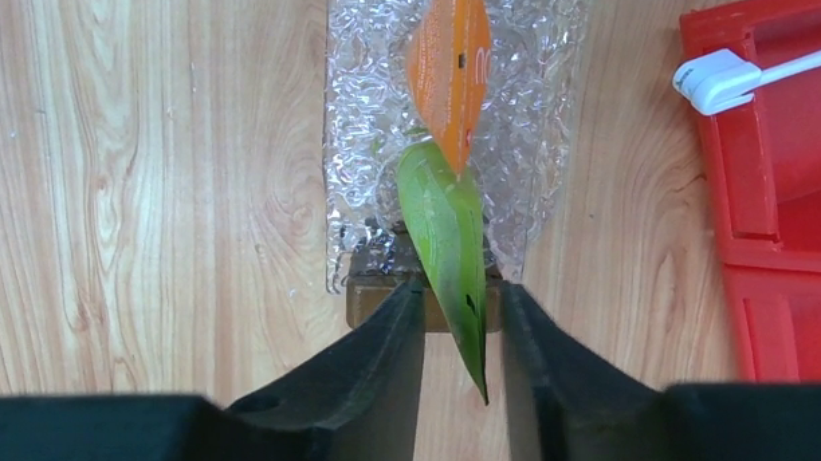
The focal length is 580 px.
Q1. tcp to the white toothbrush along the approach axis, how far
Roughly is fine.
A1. 10 centimetres

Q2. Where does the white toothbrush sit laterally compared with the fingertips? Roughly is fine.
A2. right by 10 centimetres

